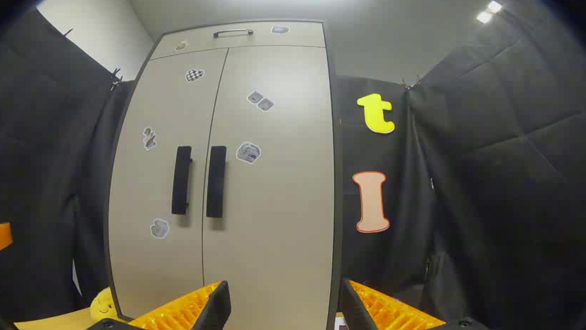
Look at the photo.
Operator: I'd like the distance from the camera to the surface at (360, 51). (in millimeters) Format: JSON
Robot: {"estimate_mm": 1417}
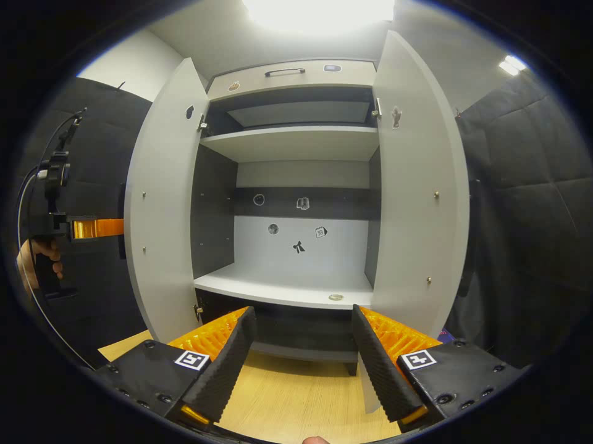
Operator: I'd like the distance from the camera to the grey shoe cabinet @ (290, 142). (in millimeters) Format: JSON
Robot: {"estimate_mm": 496}
